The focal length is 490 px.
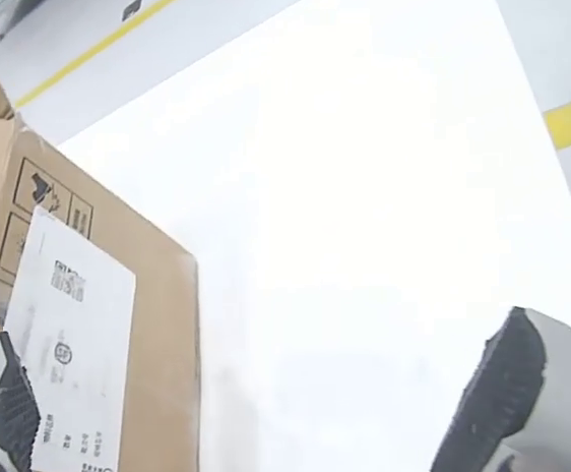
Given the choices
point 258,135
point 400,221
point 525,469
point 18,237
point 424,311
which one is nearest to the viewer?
point 525,469

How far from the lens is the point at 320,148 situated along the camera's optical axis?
366 mm

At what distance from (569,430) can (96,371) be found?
0.219 meters

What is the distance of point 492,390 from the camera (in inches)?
3.50

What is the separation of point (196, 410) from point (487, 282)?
0.186 m

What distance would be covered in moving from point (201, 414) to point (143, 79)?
186.2 centimetres

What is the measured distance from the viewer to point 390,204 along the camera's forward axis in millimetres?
308

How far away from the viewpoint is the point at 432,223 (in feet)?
0.943

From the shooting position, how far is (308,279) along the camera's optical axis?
309 mm

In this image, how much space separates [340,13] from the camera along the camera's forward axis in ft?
1.429

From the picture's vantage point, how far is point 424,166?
0.311m

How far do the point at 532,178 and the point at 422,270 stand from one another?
7.5 centimetres

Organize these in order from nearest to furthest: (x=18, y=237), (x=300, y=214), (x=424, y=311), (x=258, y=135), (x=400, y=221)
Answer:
(x=18, y=237) < (x=424, y=311) < (x=400, y=221) < (x=300, y=214) < (x=258, y=135)

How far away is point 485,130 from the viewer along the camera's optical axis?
0.302m

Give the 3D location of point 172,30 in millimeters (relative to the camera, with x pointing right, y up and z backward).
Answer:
(-458, 807, -2025)

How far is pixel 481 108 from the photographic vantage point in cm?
31.2

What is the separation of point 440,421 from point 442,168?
15.0cm

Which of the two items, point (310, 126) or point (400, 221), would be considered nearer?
point (400, 221)

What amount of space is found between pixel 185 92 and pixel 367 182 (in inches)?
10.22

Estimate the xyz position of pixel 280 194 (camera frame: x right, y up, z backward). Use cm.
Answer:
(-0.6, 2.9, -36.2)

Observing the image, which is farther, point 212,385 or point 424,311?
point 212,385

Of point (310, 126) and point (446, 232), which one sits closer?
point (446, 232)

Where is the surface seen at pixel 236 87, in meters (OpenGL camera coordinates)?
(-0.047, 0.132, -0.461)
